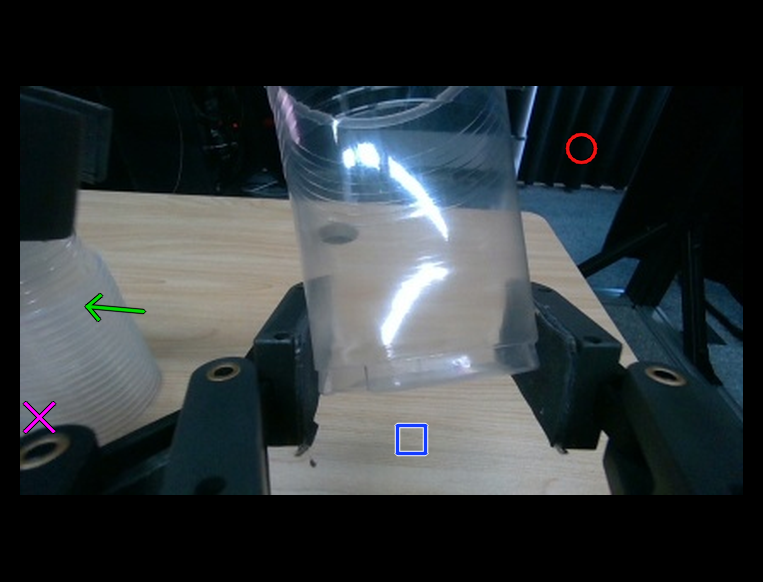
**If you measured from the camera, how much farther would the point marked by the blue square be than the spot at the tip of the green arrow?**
Just about 3.8 cm.

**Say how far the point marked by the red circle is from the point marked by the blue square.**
Estimated: 223.0 cm.

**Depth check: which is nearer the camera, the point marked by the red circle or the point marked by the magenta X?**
The point marked by the magenta X is nearer.

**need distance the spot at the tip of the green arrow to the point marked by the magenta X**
They're about 6.6 cm apart.

